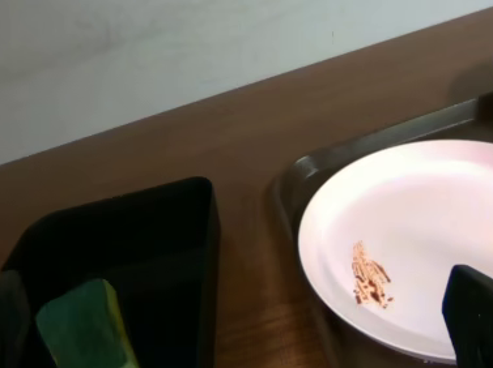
[INFO] the plate at (437, 205) distance from fingertips (centimetres): 27
